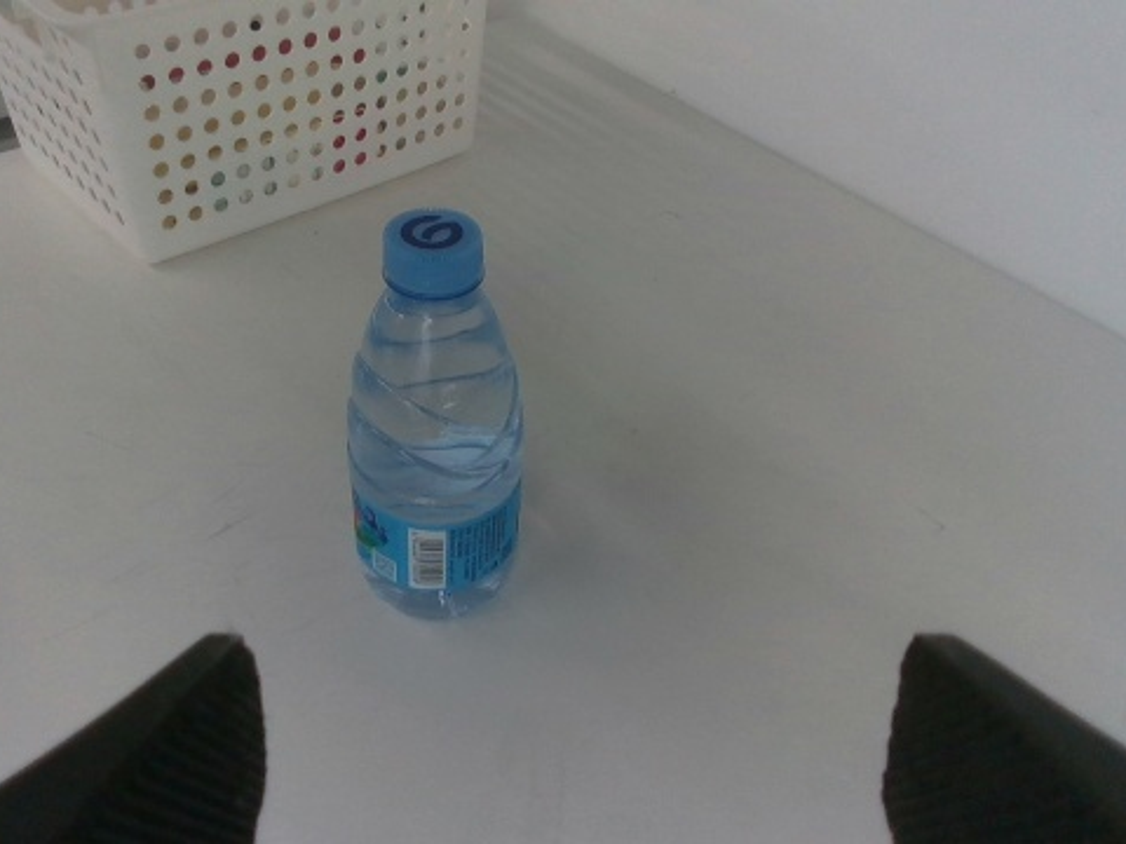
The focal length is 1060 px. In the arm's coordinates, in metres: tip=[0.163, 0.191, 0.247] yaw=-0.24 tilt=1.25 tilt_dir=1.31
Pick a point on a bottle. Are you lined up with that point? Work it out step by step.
Bottle: pixel (439, 423)
Spot straight below the gripper: below the picture
Offset right in the picture ≈ -0.028 m
Offset up in the picture ≈ 0.198 m
Picture right, in the arm's axes = (cos(yaw), sin(yaw)) = (cos(-0.24), sin(-0.24)) = (0.971, -0.238)
Picture up, in the arm's axes = (-sin(yaw), cos(yaw)) = (0.238, 0.971)
Move = offset right × picture right + offset up × picture up = -0.028 × (0.971, -0.238) + 0.198 × (0.238, 0.971) = (0.020, 0.199) m
Goal = tip + move = (0.163, 0.191) + (0.020, 0.199) = (0.183, 0.390) m
Length of the move = √(0.020² + 0.199²) = 0.200 m
Lined up (within 0.02 m)? 0.200 ≥ 0.02, so no
